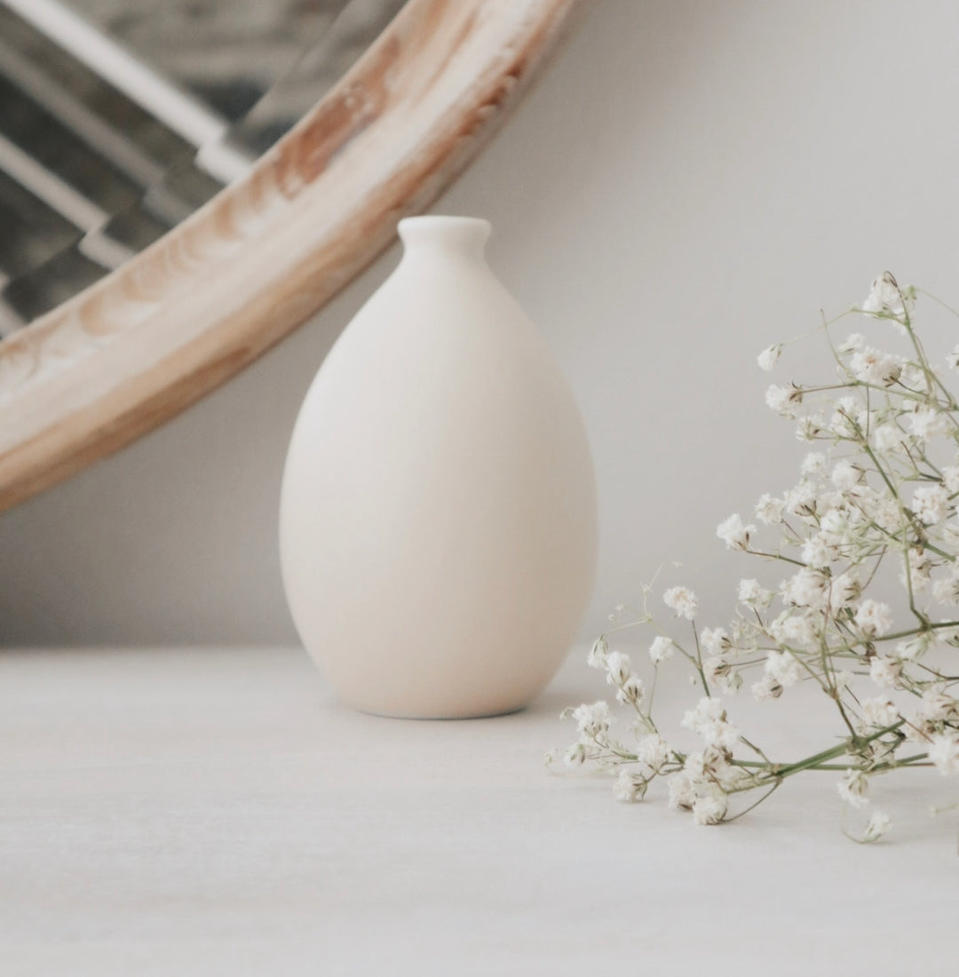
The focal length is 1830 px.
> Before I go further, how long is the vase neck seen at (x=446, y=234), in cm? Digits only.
2.6
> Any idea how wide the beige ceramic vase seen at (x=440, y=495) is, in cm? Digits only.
8.6
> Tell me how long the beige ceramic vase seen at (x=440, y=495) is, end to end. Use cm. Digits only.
13.9
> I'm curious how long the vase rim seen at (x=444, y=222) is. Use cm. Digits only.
2.6
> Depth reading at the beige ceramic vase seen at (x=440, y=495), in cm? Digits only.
50.3
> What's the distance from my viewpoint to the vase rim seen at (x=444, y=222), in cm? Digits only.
52.6
